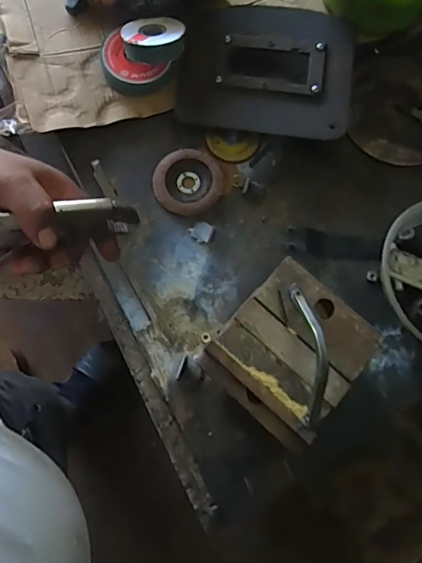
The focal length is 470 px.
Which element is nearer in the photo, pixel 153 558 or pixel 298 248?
pixel 298 248

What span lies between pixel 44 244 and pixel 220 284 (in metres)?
0.261

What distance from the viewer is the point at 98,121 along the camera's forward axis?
56.5 centimetres

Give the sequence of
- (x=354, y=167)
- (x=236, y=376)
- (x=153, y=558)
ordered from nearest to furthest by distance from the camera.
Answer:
(x=236, y=376) < (x=354, y=167) < (x=153, y=558)

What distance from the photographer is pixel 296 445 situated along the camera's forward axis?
49.1 cm

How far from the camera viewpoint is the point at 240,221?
1.886 feet

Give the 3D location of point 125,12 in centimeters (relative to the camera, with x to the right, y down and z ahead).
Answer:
(-10.7, -33.7, 54.4)

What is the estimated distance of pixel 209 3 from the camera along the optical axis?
57.6 centimetres

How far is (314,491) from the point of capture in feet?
4.369

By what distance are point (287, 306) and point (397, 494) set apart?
38.77 inches

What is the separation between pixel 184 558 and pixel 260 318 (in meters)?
1.103

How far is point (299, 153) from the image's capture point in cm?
58.6

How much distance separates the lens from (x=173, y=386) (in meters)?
0.534

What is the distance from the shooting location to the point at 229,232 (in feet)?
1.868

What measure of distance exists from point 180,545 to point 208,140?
118.6cm

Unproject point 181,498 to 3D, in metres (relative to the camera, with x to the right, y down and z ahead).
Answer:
(-0.085, 0.590, 1.427)

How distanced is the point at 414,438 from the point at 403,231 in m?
0.970

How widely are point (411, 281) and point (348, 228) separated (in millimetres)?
96

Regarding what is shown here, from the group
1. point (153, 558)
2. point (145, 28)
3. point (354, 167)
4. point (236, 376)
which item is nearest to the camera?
point (236, 376)

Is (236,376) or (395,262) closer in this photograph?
(236,376)

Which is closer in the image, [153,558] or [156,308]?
[156,308]

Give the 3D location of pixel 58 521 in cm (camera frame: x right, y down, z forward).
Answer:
(-9.7, 14.8, 32.3)

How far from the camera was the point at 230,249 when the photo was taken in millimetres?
566
